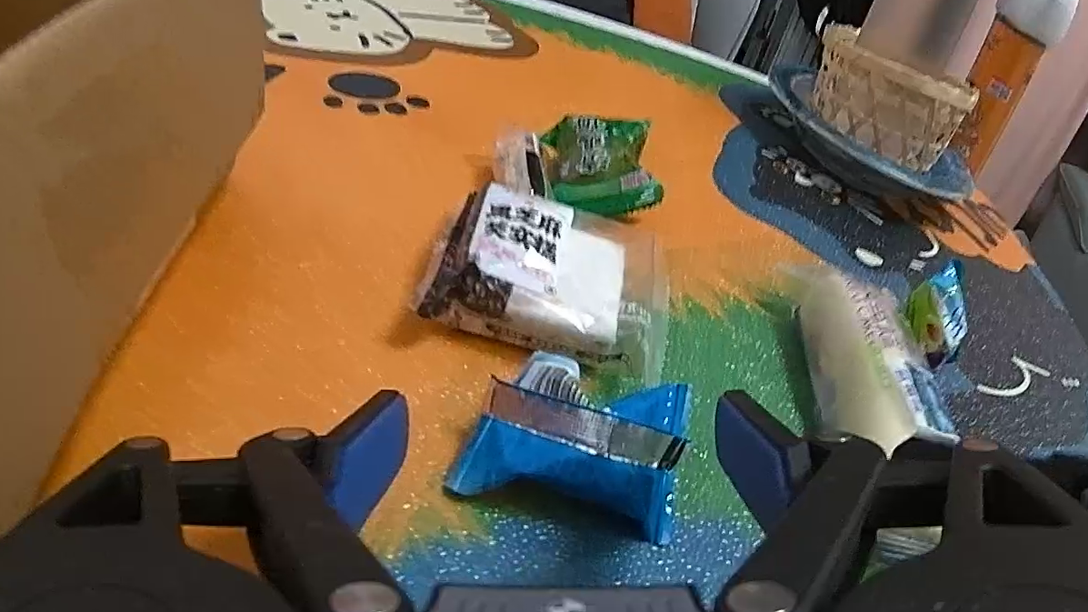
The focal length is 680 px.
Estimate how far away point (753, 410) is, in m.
0.132
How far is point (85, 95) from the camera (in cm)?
11.3
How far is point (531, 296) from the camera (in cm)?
20.0
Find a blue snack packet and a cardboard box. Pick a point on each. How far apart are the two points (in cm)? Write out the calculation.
Blue snack packet: at (613, 458), depth: about 15.7 cm
Cardboard box: at (6, 240), depth: about 9.3 cm
Gap in the image plane: about 12.5 cm
Depth gap = 15.7 - 9.3 = 6.4 cm
Straight-line distance = sqrt(gap in the image plane^2 + depth gap^2) = sqrt(12.5^2 + 6.4^2) = 14.0 cm
